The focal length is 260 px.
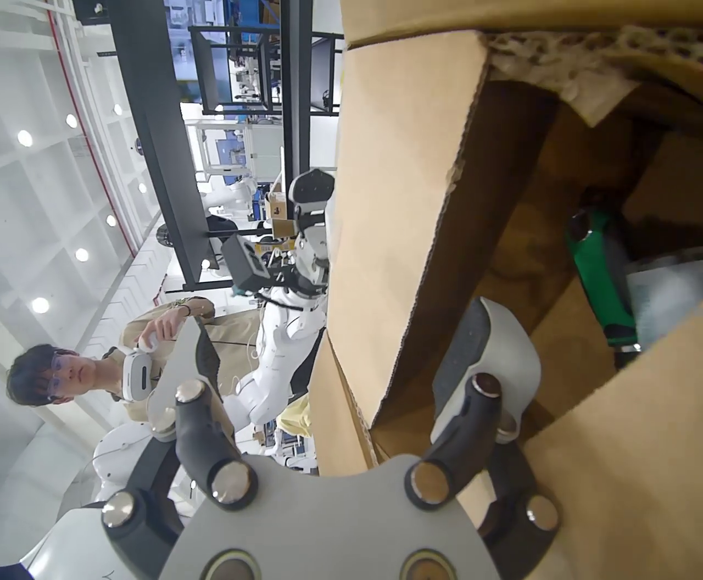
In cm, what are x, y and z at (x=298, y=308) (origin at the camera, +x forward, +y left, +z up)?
(42.1, 7.1, -3.4)

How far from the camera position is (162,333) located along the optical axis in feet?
2.85

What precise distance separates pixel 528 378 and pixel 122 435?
67.5 centimetres

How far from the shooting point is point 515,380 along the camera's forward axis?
0.07 m

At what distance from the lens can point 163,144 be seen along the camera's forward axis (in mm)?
577

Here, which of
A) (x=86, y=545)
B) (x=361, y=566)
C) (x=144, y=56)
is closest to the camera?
(x=361, y=566)

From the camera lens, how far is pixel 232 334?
92.8 cm

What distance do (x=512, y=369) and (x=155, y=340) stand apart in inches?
41.20

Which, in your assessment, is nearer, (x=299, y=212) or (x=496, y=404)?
(x=496, y=404)

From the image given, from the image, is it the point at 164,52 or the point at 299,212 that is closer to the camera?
the point at 299,212

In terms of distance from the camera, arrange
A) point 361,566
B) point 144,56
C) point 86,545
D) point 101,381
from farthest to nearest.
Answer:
point 101,381 → point 144,56 → point 86,545 → point 361,566

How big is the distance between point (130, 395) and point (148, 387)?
5.3 cm

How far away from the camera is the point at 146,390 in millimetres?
793

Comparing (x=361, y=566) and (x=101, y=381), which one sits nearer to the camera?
(x=361, y=566)

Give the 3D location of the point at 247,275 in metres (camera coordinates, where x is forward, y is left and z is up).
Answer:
(0.298, 0.107, 0.013)

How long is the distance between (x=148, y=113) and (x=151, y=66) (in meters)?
0.14

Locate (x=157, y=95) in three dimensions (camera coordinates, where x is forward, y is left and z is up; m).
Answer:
(0.556, 0.412, 0.431)

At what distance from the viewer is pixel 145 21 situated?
0.50m

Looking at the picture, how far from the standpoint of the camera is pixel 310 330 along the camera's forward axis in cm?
45.6

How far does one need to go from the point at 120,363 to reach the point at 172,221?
0.57m

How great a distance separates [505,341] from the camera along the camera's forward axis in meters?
0.08

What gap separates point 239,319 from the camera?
3.150 ft
